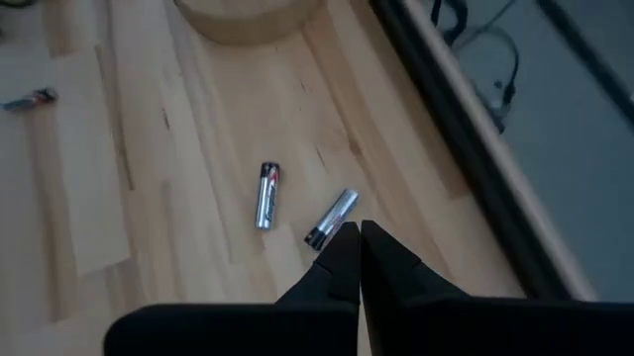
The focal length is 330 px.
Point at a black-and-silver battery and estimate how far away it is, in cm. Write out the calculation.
Location: (320, 235)
Endpoints: (311, 246), (356, 191)
Span in the image = sqrt((356 - 311)^2 + (246 - 191)^2) = 71 px
Physical span ≈ 5.0 cm
Depth = focal length * physical span / span in the image = 330 * 5.0 / 71 = 23.2 cm
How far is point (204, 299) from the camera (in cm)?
22.5
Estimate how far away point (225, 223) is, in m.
0.240
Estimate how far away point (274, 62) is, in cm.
28.0
